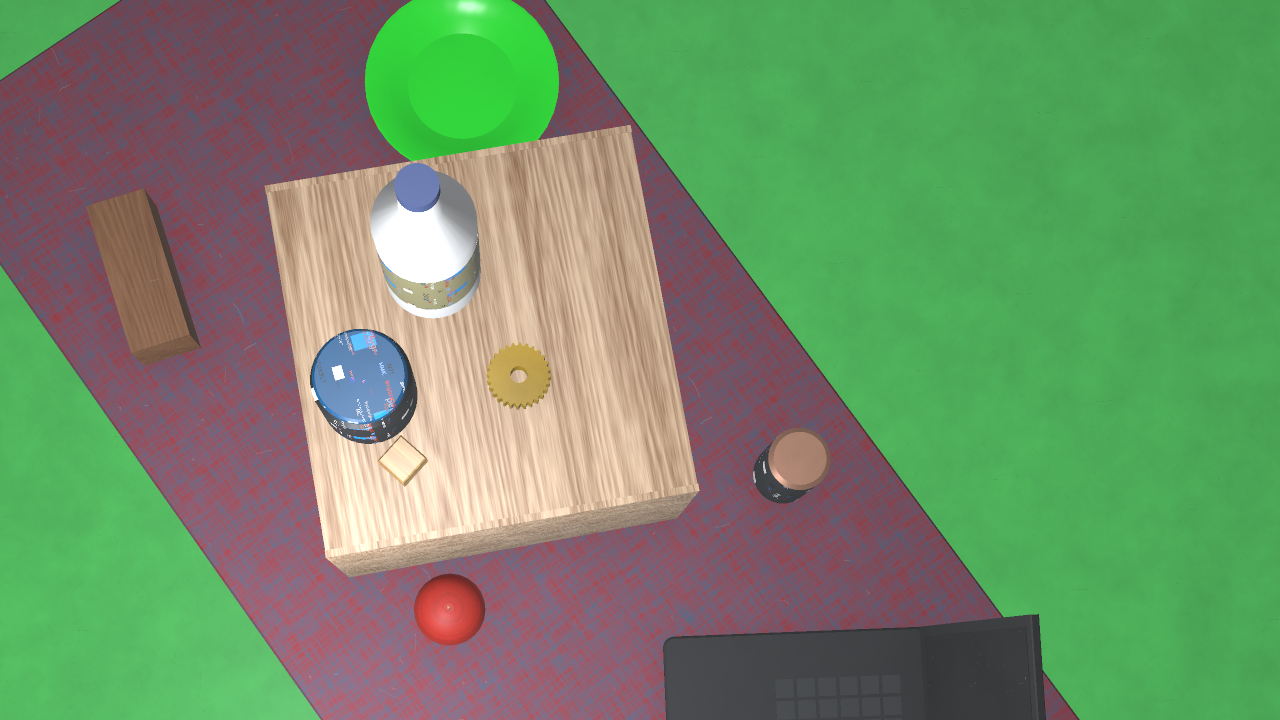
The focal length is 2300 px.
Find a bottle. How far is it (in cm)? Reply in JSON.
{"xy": [427, 241], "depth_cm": 160.4}
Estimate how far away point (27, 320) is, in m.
2.78
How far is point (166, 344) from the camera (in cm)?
200.2
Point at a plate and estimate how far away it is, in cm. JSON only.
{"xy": [460, 77], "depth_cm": 211.2}
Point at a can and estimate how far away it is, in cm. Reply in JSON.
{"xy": [791, 465], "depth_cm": 194.2}
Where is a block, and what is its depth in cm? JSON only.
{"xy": [402, 460], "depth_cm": 177.6}
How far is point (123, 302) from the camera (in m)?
2.00
